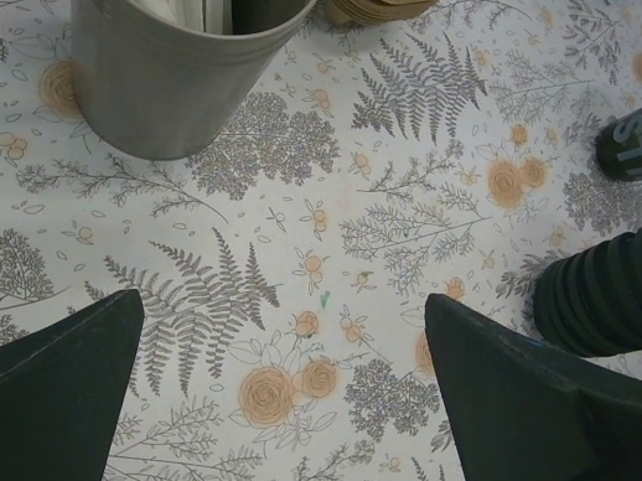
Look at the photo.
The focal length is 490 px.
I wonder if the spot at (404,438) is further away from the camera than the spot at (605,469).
Yes.
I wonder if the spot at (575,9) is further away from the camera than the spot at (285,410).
Yes.
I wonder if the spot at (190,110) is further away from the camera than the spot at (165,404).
No.
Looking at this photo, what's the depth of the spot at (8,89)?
Approx. 0.283m.
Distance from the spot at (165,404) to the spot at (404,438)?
Approx. 0.185m.
